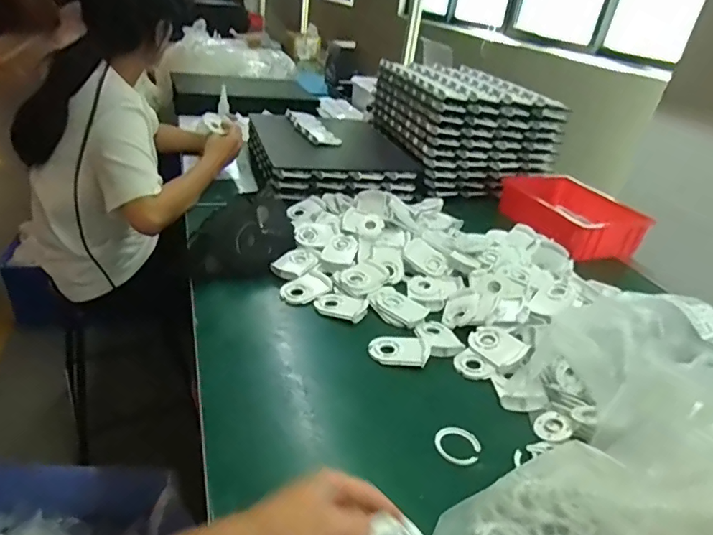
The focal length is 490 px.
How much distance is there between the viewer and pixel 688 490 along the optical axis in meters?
0.395

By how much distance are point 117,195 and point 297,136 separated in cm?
57.9

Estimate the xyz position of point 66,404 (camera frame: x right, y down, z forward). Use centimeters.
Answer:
(-111.0, 52.4, 180.6)

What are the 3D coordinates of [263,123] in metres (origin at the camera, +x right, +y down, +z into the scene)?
(-0.286, -0.437, 1.540)

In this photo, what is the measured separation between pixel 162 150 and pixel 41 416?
1.159m

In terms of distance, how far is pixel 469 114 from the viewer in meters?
1.256

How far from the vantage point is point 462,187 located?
1354 millimetres

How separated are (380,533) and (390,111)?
1.316 m

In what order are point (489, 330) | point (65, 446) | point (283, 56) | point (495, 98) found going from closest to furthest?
point (489, 330), point (495, 98), point (65, 446), point (283, 56)

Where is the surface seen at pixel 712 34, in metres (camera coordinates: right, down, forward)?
(0.871, -0.567, 1.283)

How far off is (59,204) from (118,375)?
94.1 cm

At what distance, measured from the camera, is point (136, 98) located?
3.482 feet

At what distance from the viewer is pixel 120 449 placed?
1.823 metres

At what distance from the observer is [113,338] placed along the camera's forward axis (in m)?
1.801

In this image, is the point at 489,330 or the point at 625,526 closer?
the point at 625,526

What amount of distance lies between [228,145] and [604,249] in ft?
2.988

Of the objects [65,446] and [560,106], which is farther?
[65,446]

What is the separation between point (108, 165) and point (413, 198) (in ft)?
2.328

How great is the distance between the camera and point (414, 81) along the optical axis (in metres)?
1.368

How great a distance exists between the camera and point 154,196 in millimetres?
1008

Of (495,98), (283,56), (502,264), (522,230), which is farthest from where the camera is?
(283,56)

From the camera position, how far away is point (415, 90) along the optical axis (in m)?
1.344

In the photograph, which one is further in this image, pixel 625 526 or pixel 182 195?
pixel 182 195
